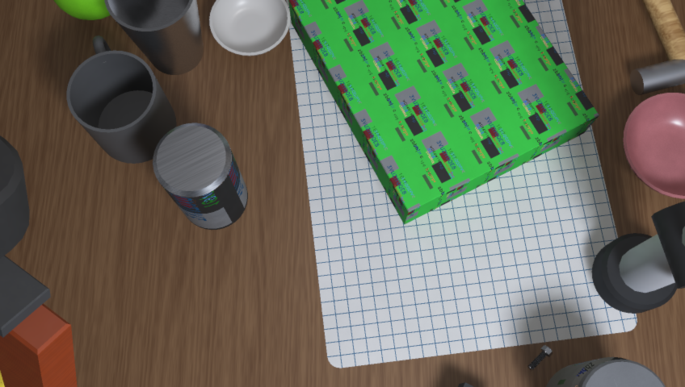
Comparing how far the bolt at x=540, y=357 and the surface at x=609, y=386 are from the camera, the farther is the bolt at x=540, y=357.
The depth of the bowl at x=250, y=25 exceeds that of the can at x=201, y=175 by 17 cm.
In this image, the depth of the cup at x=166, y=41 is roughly 69 cm.
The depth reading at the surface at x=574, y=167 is 74 cm.
